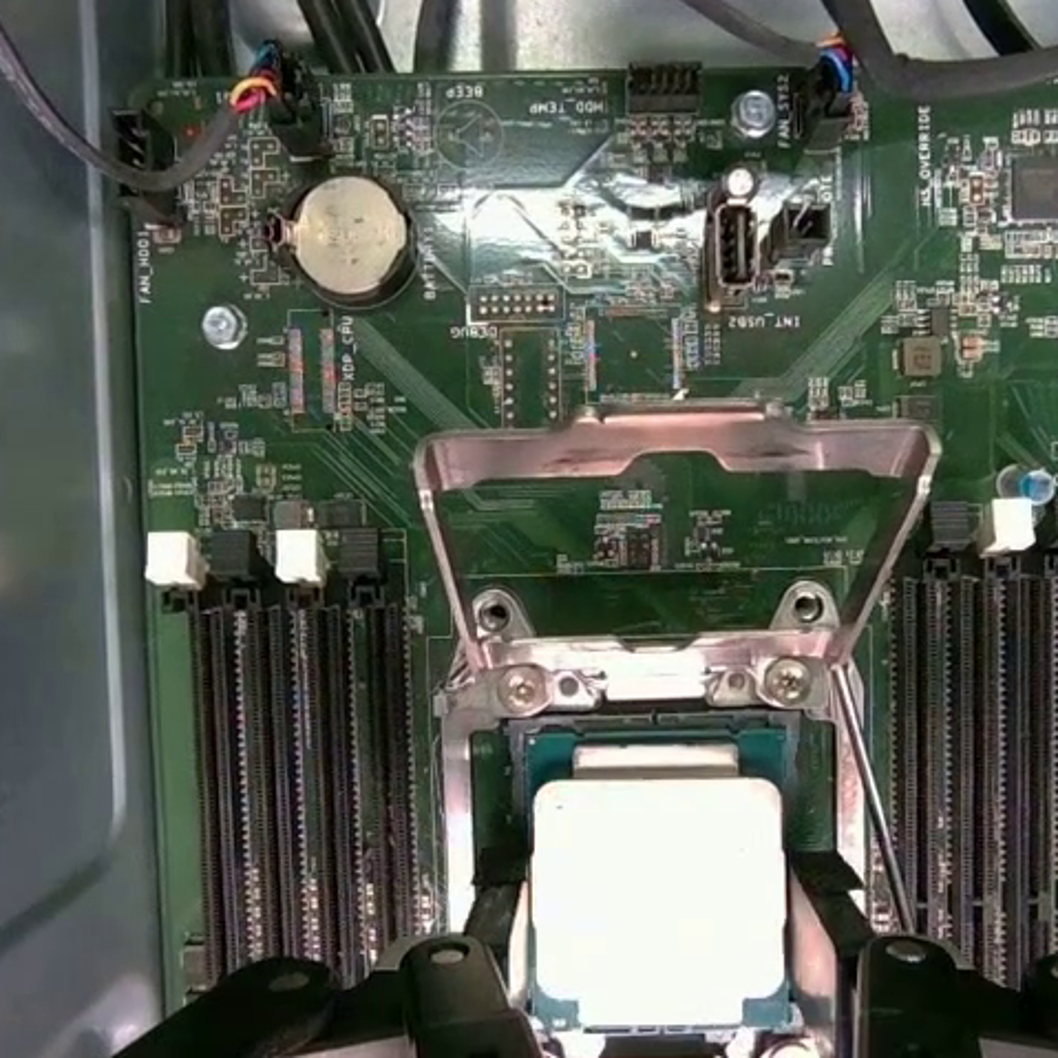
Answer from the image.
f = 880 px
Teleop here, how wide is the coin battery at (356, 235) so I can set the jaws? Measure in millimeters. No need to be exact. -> 21 mm
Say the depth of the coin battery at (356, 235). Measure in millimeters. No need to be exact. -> 148 mm
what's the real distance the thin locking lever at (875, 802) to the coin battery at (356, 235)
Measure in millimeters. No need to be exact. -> 135 mm
